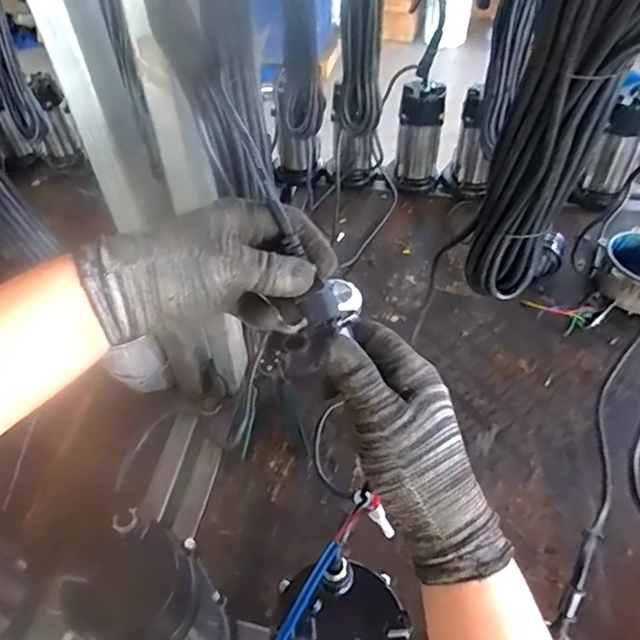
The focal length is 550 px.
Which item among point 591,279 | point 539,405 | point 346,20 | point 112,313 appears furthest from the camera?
point 591,279

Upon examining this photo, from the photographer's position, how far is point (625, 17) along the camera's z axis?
0.355 metres

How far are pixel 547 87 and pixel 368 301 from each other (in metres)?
0.658

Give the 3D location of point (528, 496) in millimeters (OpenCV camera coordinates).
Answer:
(285, 243, 817)

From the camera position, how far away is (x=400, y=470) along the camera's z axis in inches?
13.19

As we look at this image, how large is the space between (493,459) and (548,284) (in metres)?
0.378

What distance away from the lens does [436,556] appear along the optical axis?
338mm

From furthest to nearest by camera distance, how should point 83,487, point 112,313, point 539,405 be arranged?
1. point 539,405
2. point 83,487
3. point 112,313

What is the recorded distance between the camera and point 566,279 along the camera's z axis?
105.1 cm

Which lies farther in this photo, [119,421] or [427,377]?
[119,421]

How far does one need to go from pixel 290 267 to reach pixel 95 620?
373 millimetres

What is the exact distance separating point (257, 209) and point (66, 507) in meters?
0.651

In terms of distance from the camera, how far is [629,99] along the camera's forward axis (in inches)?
41.88

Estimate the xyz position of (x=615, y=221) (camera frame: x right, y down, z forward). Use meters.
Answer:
(0.605, -0.206, 1.189)

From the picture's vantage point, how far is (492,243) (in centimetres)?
52.9

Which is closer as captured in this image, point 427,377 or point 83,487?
point 427,377

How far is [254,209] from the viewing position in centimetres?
36.4

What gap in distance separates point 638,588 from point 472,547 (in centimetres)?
56.7

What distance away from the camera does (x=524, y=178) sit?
47.3cm

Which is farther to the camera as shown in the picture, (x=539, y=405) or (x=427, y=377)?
(x=539, y=405)

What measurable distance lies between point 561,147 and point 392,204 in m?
0.790

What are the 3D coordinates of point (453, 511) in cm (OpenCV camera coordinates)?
(7.6, 11.0, 33.6)

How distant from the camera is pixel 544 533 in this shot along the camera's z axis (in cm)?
77.9
